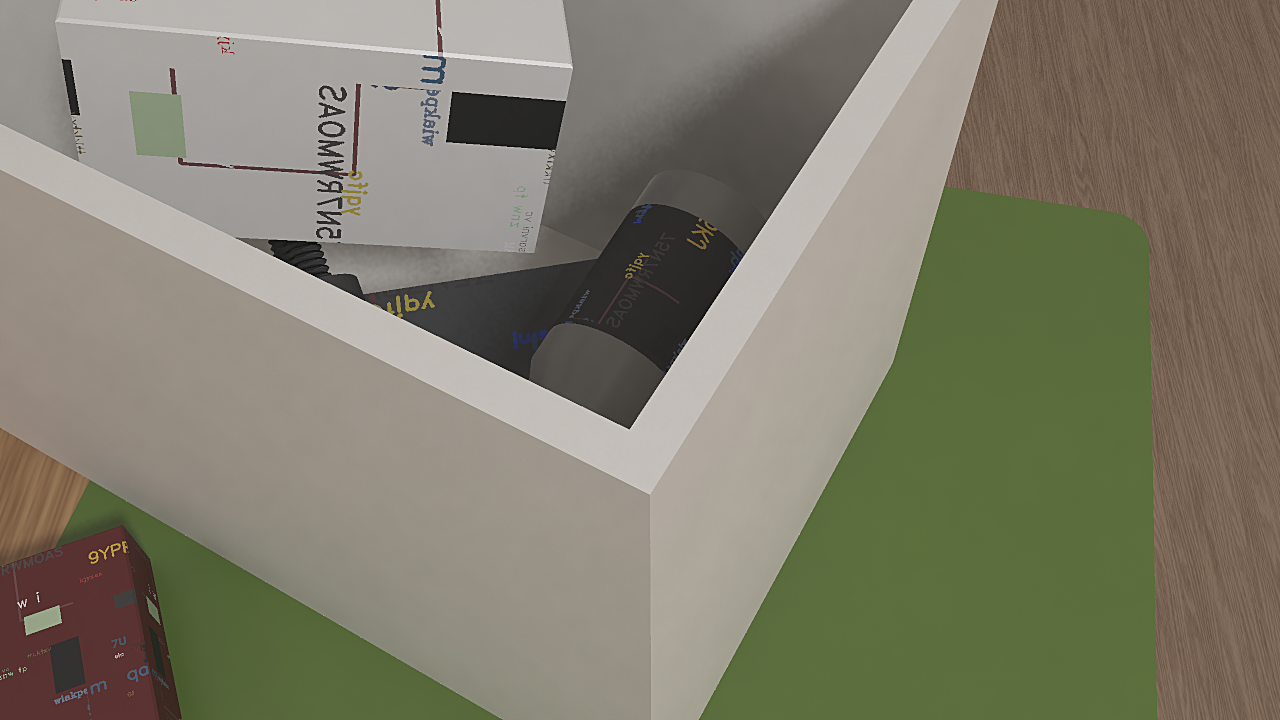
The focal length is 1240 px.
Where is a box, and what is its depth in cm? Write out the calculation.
Pixel: (326, 113)
Edge pixels: (73, 126), (560, 126)
Apparent span = 560 - 73 = 487 px
True span ≈ 13.1 cm
Depth = focal length × true span / apparent span = 1240 × 13.1 / 487 = 33.4 cm
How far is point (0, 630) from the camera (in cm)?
41.0
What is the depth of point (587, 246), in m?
0.53
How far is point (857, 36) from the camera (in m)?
0.37
